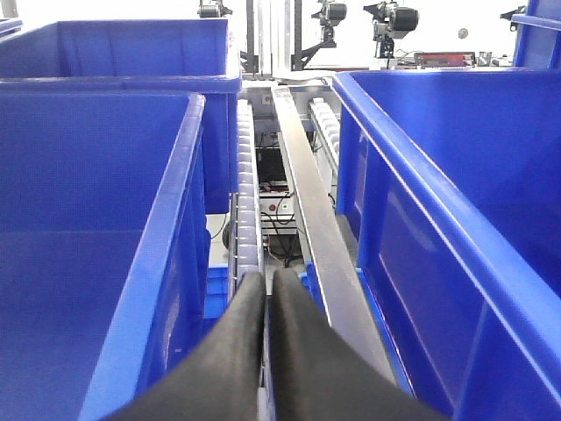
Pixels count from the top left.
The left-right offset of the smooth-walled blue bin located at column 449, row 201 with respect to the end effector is 9.2 cm to the right.
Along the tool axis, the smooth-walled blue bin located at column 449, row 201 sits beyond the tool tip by 10.0 cm.
